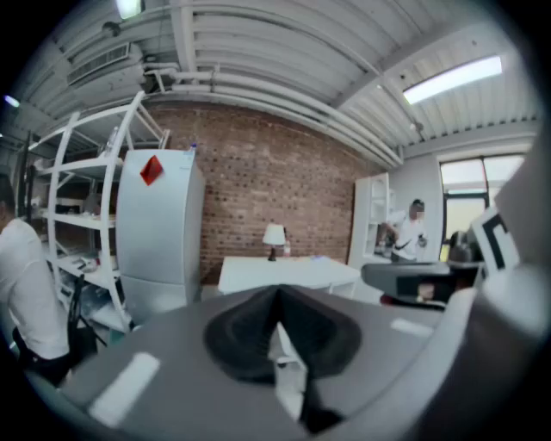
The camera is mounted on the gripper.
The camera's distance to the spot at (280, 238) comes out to 1.2 m.
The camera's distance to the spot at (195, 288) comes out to 1.0 m.
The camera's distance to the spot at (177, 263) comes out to 0.7 m.
